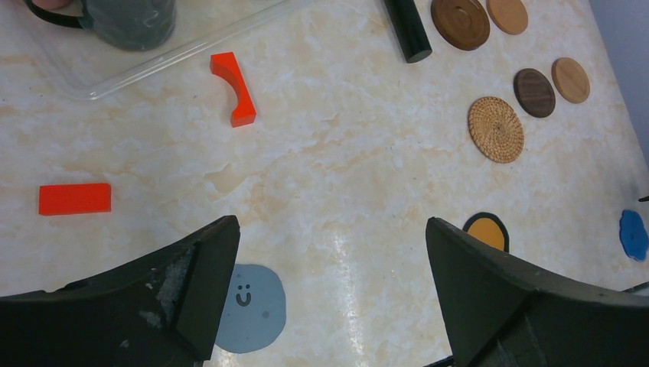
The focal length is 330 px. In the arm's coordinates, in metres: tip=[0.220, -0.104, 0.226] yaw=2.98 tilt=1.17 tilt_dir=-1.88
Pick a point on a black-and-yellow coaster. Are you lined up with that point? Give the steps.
Black-and-yellow coaster: at (485, 227)
Spot straight below the gripper: (258, 254)
Error right in the image ≈ 0.308 m
Error up in the image ≈ 0.045 m
Image right, in the arm's axes = (cos(yaw), sin(yaw)) = (cos(2.98), sin(2.98)) = (-0.987, 0.161)
Image up, in the arm's axes = (-sin(yaw), cos(yaw)) = (-0.161, -0.987)
Move = error right * image right + error up * image up = 0.308 * (-0.987, 0.161) + 0.045 * (-0.161, -0.987) = (-0.311, 0.005) m
Goal = tip + move = (0.220, -0.104) + (-0.311, 0.005) = (-0.091, -0.099) m
Length of the move = sqrt((-0.311)^2 + 0.005^2) = 0.311 m
Lined up (within 0.02 m)? 0.311 >= 0.02, so no
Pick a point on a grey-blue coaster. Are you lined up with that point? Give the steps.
Grey-blue coaster: at (253, 317)
Spot straight below the gripper: (258, 254)
Error right in the image ≈ -0.001 m
Error up in the image ≈ -0.062 m
Image right, in the arm's axes = (cos(yaw), sin(yaw)) = (cos(2.98), sin(2.98)) = (-0.987, 0.161)
Image up, in the arm's axes = (-sin(yaw), cos(yaw)) = (-0.161, -0.987)
Move = error right * image right + error up * image up = -0.001 * (-0.987, 0.161) + (-0.062) * (-0.161, -0.987) = (0.011, 0.061) m
Goal = tip + move = (0.220, -0.104) + (0.011, 0.061) = (0.231, -0.043) m
Length of the move = sqrt(0.011^2 + 0.061^2) = 0.062 m
Lined up (within 0.02 m)? 0.062 >= 0.02, so no
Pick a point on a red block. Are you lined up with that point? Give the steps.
Red block: at (63, 199)
Spot straight below the gripper: (258, 254)
Error right in the image ≈ -0.174 m
Error up in the image ≈ 0.041 m
Image right, in the arm's axes = (cos(yaw), sin(yaw)) = (cos(2.98), sin(2.98)) = (-0.987, 0.161)
Image up, in the arm's axes = (-sin(yaw), cos(yaw)) = (-0.161, -0.987)
Move = error right * image right + error up * image up = -0.174 * (-0.987, 0.161) + 0.041 * (-0.161, -0.987) = (0.165, -0.068) m
Goal = tip + move = (0.220, -0.104) + (0.165, -0.068) = (0.385, -0.172) m
Length of the move = sqrt(0.165^2 + (-0.068)^2) = 0.178 m
Lined up (within 0.02 m)? 0.178 >= 0.02, so no
